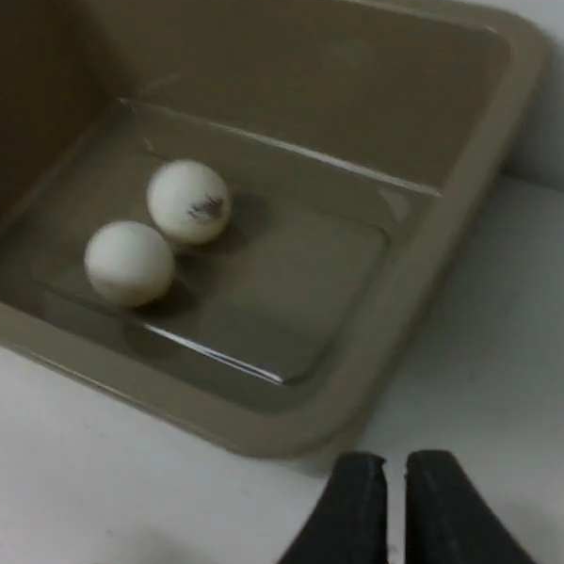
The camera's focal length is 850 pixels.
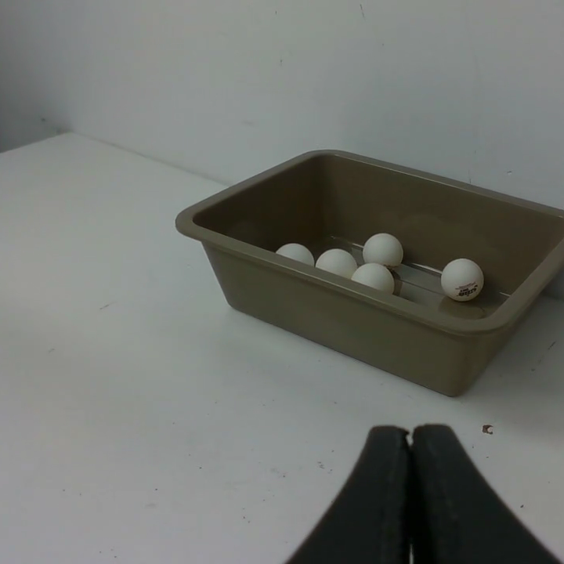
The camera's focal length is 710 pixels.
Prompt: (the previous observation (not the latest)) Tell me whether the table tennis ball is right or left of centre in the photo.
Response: left

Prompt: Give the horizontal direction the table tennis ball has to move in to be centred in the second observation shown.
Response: left

